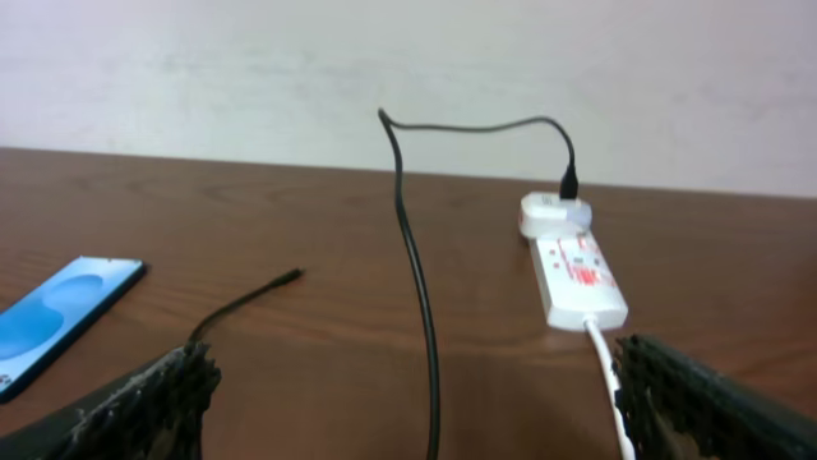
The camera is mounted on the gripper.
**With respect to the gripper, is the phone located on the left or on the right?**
left

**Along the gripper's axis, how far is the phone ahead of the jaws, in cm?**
19.9 cm

